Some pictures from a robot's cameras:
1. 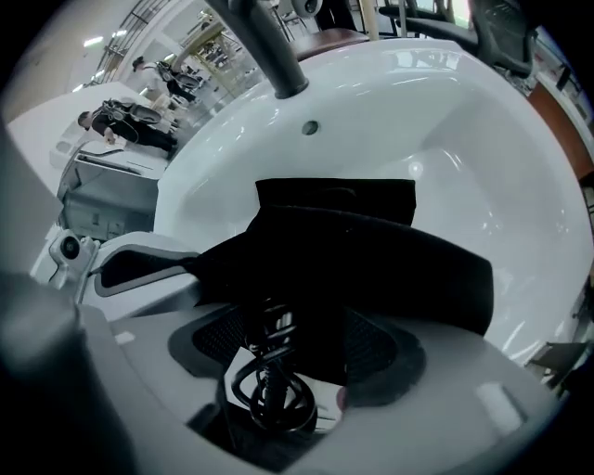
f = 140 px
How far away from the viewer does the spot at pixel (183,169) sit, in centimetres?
19.7 centimetres

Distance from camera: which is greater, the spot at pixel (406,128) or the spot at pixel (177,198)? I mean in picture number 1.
the spot at pixel (177,198)

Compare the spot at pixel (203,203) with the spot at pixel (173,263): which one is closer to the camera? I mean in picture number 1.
the spot at pixel (173,263)

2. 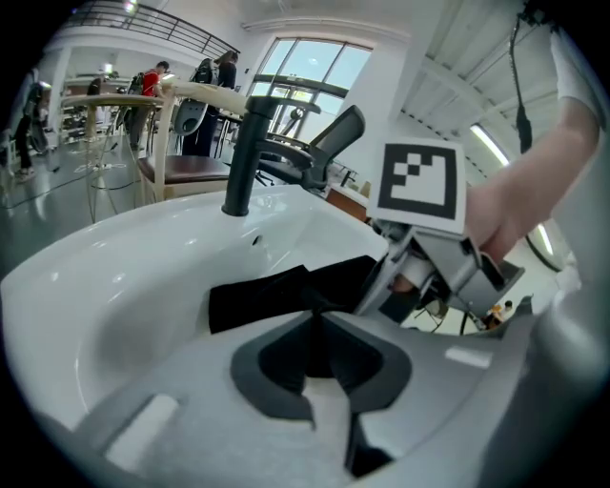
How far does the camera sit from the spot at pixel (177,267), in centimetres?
11.4 centimetres

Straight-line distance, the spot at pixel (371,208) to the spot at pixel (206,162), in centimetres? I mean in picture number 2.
74.8 centimetres

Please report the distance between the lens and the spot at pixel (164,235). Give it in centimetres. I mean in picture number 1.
21.2 centimetres

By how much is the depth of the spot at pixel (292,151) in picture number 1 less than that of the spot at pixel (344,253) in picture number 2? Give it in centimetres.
28.5 centimetres

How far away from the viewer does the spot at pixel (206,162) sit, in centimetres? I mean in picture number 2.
51.6 centimetres

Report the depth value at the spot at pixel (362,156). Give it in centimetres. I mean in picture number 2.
309.4 centimetres

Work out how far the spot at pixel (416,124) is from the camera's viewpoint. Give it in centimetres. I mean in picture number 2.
241.8 centimetres

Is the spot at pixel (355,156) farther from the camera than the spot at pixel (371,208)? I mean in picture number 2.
yes

